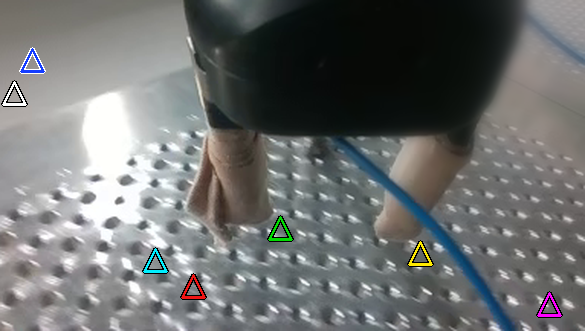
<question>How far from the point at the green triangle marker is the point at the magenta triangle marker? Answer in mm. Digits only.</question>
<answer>132</answer>
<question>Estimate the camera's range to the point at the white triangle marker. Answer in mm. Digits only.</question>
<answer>282</answer>
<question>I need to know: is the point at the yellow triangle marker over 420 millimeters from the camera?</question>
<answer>No.</answer>
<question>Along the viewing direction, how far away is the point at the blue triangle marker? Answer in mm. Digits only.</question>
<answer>310</answer>
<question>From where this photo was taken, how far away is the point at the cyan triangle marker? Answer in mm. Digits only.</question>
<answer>206</answer>
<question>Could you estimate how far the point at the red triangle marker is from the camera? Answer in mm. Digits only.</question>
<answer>199</answer>
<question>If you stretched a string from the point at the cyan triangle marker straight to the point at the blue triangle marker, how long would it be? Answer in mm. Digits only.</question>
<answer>187</answer>
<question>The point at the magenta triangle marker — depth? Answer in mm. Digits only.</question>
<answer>214</answer>
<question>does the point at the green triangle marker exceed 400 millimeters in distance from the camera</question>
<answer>No.</answer>
